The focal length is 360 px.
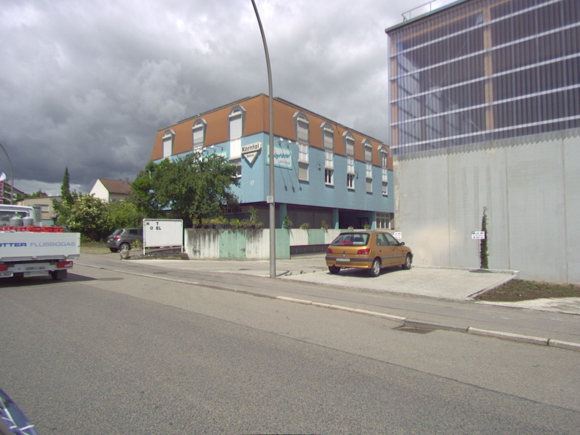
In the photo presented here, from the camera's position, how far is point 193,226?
2418 centimetres

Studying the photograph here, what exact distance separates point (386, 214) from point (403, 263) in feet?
97.6

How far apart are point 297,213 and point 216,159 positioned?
8.93 metres

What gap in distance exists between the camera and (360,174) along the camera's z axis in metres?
36.3

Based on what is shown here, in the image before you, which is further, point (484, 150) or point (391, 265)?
point (484, 150)

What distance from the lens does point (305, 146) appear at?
2960 cm

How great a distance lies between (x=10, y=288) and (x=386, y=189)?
36994 mm

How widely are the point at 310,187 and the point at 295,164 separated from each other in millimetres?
2468

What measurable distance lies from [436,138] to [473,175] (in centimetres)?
252

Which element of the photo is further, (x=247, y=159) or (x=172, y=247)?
(x=247, y=159)

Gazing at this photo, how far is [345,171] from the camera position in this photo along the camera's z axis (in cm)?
3413

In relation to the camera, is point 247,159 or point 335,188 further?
point 335,188

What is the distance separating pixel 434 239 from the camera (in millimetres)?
17721

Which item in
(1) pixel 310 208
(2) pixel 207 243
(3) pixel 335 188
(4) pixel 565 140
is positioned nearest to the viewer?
(4) pixel 565 140

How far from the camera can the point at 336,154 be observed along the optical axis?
3299cm

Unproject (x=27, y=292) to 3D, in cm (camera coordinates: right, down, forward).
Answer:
(-633, 176, 864)

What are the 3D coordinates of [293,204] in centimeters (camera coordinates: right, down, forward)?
(30, -100, 2789)

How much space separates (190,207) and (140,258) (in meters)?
5.17

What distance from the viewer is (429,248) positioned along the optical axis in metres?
17.9

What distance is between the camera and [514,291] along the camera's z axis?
9.30 m

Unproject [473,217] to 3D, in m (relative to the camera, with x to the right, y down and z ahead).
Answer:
(8.39, 0.01, 16.63)

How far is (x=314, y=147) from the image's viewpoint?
30495 mm

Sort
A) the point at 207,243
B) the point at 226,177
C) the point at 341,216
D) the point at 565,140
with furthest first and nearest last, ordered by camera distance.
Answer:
the point at 341,216 → the point at 226,177 → the point at 207,243 → the point at 565,140
